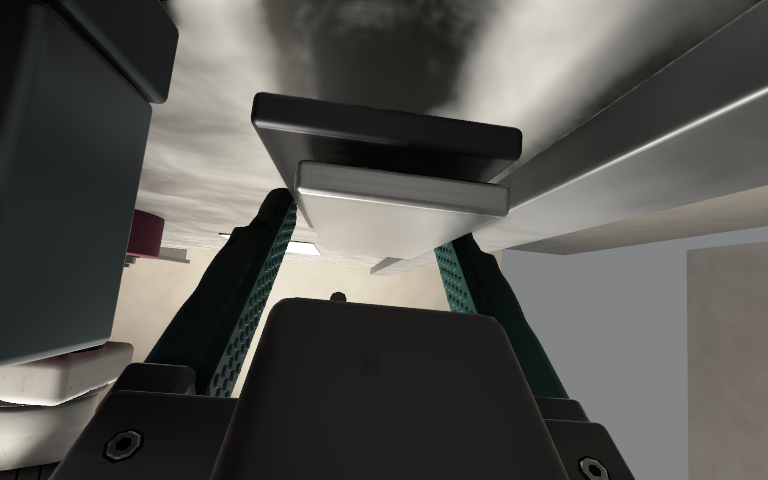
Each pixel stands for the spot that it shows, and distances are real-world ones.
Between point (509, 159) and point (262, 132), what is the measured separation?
5.5 cm

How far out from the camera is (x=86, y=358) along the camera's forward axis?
36.6cm

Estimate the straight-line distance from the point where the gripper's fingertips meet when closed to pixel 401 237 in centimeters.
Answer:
3.7

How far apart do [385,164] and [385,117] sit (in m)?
0.016

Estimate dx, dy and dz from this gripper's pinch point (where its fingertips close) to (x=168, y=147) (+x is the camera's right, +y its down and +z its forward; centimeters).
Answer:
(-9.6, -3.4, 1.6)

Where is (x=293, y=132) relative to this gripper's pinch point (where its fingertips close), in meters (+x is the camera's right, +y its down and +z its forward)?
(-0.012, -0.012, -0.086)

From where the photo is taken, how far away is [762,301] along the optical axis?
13.213 ft

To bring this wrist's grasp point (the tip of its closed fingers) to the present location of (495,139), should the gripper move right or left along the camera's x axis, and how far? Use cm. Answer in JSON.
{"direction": "right", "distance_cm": 3.2}

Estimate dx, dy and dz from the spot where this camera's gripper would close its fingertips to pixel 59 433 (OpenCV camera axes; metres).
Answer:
(-0.297, 0.192, 0.192)

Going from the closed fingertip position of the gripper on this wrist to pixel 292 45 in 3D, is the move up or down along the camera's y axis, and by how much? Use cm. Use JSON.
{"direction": "up", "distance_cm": 3.8}

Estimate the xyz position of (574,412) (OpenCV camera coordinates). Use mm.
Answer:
(39, 35, 78)

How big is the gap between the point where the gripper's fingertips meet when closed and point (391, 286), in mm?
4202

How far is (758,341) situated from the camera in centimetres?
402.4

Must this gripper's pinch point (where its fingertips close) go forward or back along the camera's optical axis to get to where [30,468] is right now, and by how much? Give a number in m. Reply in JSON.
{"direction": "forward", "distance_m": 0.194}

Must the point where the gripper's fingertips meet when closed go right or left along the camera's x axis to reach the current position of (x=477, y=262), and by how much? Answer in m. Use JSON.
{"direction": "right", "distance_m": 0.039}

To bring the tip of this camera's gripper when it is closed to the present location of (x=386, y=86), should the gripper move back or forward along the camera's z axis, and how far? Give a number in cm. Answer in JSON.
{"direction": "back", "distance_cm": 5.8}

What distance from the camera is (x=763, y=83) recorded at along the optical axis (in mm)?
66

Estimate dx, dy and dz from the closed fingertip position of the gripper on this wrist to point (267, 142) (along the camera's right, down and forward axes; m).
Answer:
(-0.020, -0.012, -0.079)

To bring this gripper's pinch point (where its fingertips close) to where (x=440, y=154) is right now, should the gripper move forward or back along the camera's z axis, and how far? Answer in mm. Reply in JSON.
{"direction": "back", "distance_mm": 82}

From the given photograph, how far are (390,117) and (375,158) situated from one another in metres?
0.013
